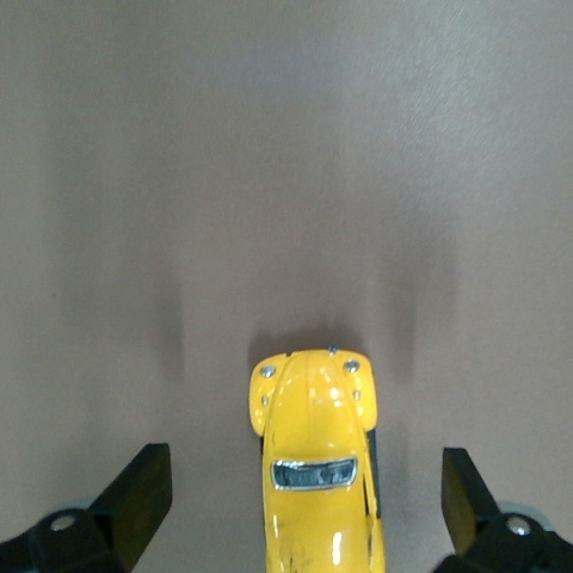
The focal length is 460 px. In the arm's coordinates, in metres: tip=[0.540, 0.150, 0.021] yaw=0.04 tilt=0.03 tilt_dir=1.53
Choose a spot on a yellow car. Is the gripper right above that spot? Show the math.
Yellow car: at (314, 466)
Where the gripper would land: (310, 456)
Offset right in the image ≈ 0.002 m
Offset up in the image ≈ 0.002 m
Image right, in the arm's axes = (cos(yaw), sin(yaw)) = (cos(0.04), sin(0.04)) = (0.999, 0.040)
Image up, in the arm's axes = (-sin(yaw), cos(yaw)) = (-0.040, 0.999)
Move = offset right × image right + offset up × image up = 0.002 × (0.999, 0.040) + 0.002 × (-0.040, 0.999) = (0.002, 0.002) m
Target = tip + move = (0.540, 0.150) + (0.002, 0.002) = (0.542, 0.152) m
Distance to move = √(0.002² + 0.002²) = 0.003 m
Lined up (within 0.02 m)? 0.003 < 0.02, so yes
